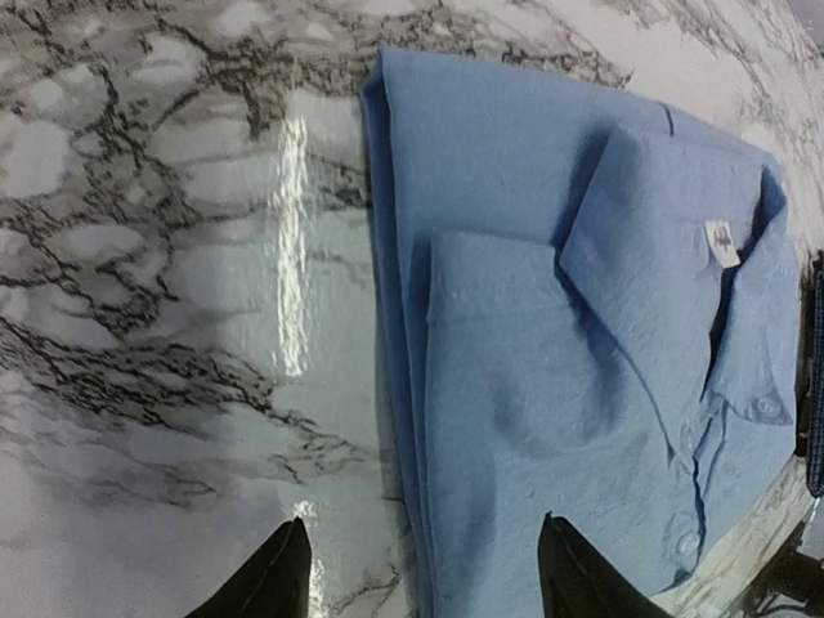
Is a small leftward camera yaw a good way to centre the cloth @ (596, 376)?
No.
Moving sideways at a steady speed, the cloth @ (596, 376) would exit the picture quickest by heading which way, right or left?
Right.
